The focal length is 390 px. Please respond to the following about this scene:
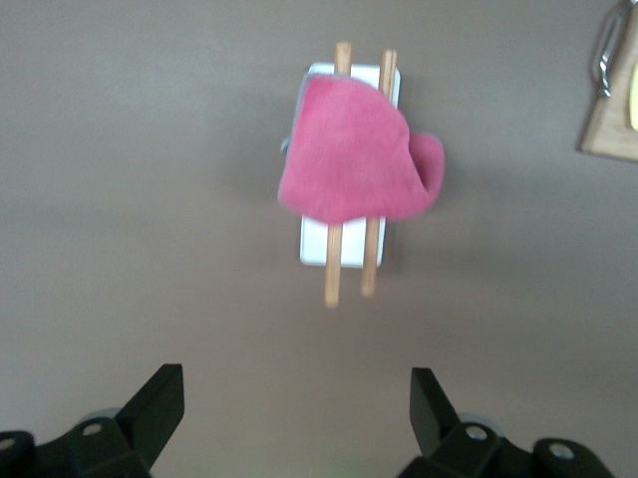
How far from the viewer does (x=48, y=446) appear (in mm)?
105

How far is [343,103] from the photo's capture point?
329 millimetres

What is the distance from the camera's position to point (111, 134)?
47.0 cm

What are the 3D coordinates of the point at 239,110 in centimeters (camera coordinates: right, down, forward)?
(-9.9, -16.0, 46.1)

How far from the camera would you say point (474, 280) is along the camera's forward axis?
51.7cm

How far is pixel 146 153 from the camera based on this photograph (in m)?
0.476

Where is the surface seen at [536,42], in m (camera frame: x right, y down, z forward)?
(0.245, -0.230, 0.437)

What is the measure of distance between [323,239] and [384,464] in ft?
1.248

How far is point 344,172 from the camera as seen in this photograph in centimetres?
34.4

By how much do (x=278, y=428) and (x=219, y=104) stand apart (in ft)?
1.544

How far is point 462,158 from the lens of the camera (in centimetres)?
47.4

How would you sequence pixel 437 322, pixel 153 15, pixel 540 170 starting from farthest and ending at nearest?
pixel 437 322
pixel 540 170
pixel 153 15

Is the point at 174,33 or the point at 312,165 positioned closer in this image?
the point at 312,165

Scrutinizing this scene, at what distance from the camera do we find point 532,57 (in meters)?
0.441

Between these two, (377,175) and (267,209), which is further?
(267,209)

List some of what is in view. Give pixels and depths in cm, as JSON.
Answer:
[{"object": "cloth", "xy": [355, 153], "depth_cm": 34.0}]

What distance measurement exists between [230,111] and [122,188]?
0.172 meters

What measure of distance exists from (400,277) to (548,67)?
0.305 m
